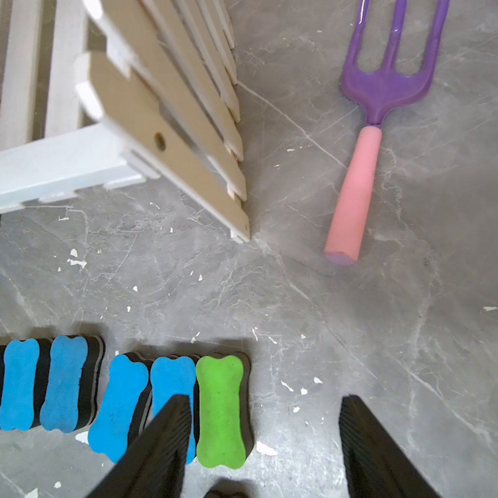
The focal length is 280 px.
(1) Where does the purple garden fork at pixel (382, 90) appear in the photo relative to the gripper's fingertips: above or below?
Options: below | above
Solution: above
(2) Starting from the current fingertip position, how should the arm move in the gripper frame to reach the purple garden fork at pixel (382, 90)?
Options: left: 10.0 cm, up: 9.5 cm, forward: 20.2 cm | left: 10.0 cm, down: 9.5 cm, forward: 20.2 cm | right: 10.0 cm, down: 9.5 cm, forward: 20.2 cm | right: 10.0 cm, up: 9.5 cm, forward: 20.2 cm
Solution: right: 10.0 cm, up: 9.5 cm, forward: 20.2 cm
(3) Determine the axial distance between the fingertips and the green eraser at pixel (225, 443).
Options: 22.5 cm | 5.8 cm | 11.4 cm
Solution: 5.8 cm
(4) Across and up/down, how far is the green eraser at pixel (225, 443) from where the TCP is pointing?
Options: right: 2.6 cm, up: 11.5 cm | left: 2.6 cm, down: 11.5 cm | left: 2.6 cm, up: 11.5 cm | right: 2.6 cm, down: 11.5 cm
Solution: left: 2.6 cm, down: 11.5 cm
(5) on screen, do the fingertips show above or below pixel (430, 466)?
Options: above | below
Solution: above
